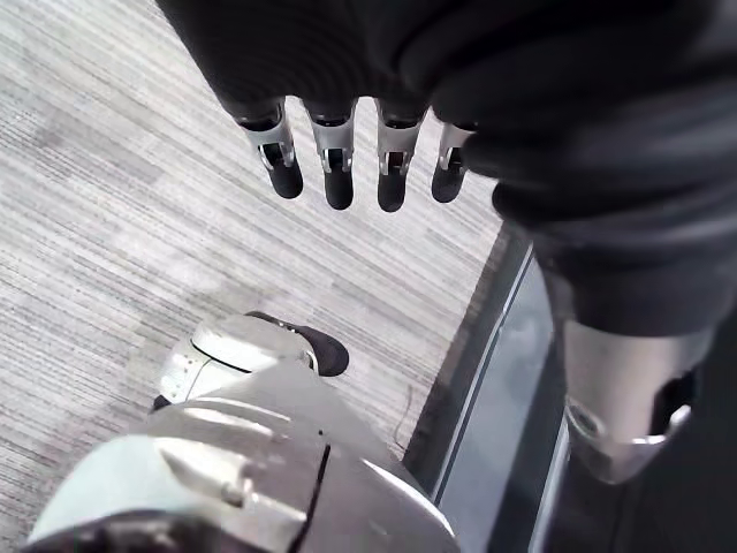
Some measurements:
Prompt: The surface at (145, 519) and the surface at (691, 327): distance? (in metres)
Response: Just about 0.139 m.

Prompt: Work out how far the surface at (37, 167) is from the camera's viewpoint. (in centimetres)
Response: 49.9 cm or so.

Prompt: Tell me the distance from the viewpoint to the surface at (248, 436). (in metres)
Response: 0.121 m.

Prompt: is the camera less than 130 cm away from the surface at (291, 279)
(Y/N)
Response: Y

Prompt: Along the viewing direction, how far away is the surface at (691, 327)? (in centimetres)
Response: Close to 7.0 cm.

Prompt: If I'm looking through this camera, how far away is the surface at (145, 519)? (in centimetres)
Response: Somewhere near 9.5 cm.

